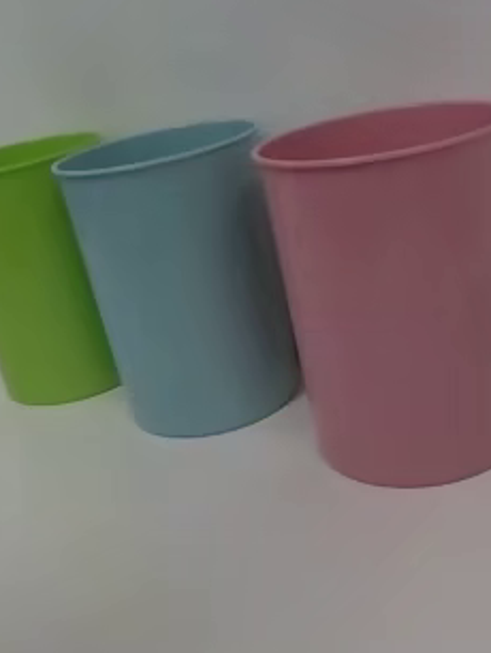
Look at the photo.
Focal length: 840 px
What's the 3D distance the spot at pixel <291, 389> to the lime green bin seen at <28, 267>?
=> 255 mm
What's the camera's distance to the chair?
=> chair not found
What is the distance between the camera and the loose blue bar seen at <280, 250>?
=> not found
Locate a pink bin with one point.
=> <400, 295>
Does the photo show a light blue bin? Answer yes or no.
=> yes
